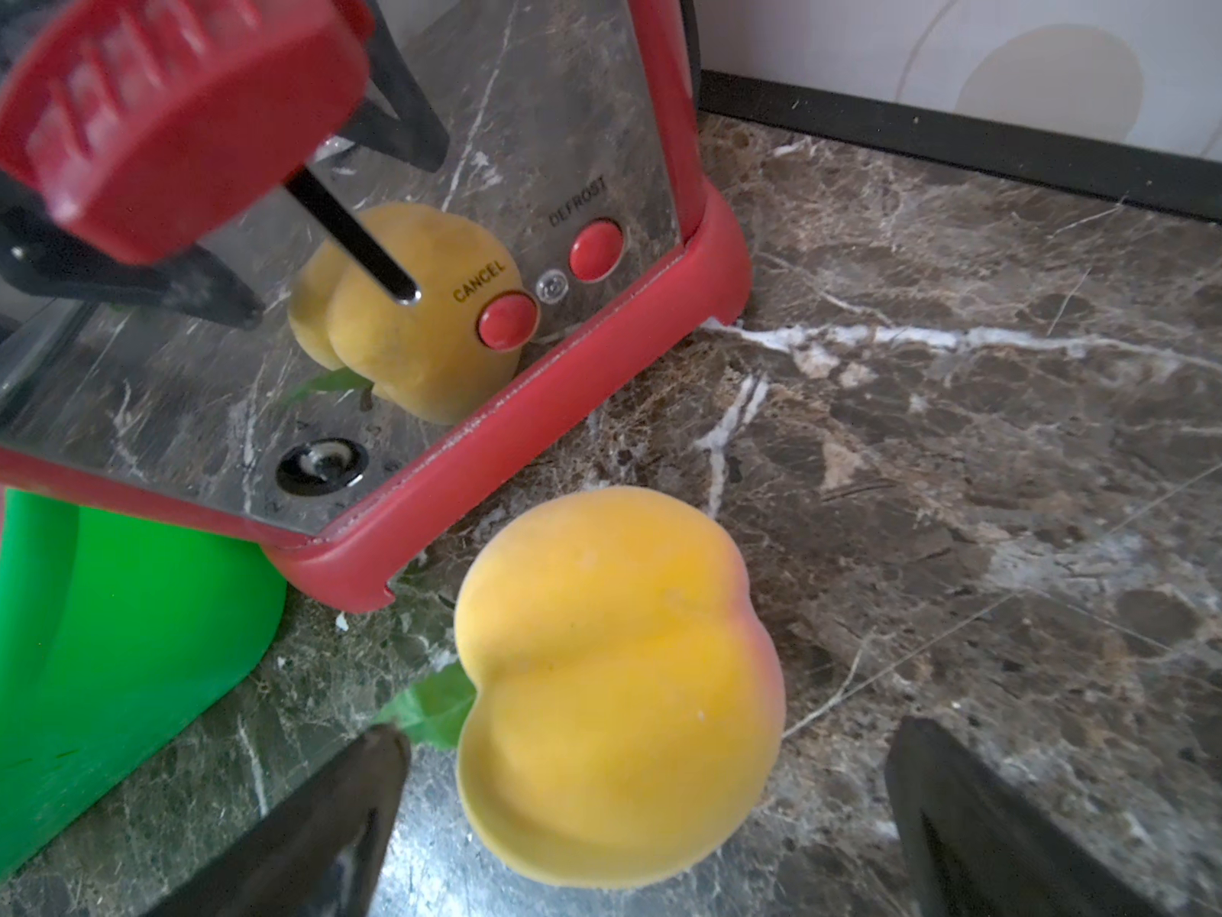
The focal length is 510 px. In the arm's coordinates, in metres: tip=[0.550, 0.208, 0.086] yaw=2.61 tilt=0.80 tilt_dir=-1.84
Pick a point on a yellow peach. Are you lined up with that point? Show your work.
Yellow peach: pixel (619, 740)
Going straight down, the gripper lands at: (653, 747)
Offset right in the image ~ -0.005 m
Offset up in the image ~ 0.001 m
Image right, in the arm's axes = (cos(yaw), sin(yaw)) = (cos(2.61), sin(2.61)) = (-0.862, 0.507)
Image up, in the arm's axes = (-sin(yaw), cos(yaw)) = (-0.507, -0.862)
Move = offset right * image right + offset up * image up = -0.005 * (-0.862, 0.507) + 0.001 * (-0.507, -0.862) = (0.004, -0.003) m
Goal = tip + move = (0.550, 0.208) + (0.004, -0.003) = (0.554, 0.205) m
Distance to move = sqrt(0.004**2 + (-0.003)**2) = 0.005 m
Lined up (within 0.02 m)? 0.005 < 0.02, so yes
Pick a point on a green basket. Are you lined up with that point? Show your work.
Green basket: pixel (130, 619)
Going straight down, the gripper lands at: (653, 747)
Offset right in the image ~ -0.158 m
Offset up in the image ~ 0.021 m
Image right, in the arm's axes = (cos(yaw), sin(yaw)) = (cos(2.61), sin(2.61)) = (-0.862, 0.507)
Image up, in the arm's axes = (-sin(yaw), cos(yaw)) = (-0.507, -0.862)
Move = offset right * image right + offset up * image up = -0.158 * (-0.862, 0.507) + 0.021 * (-0.507, -0.862) = (0.126, -0.098) m
Goal = tip + move = (0.550, 0.208) + (0.126, -0.098) = (0.676, 0.110) m
Distance to move = sqrt(0.126**2 + (-0.098)**2) = 0.160 m
Lined up (within 0.02 m)? 0.160 >= 0.02, so no
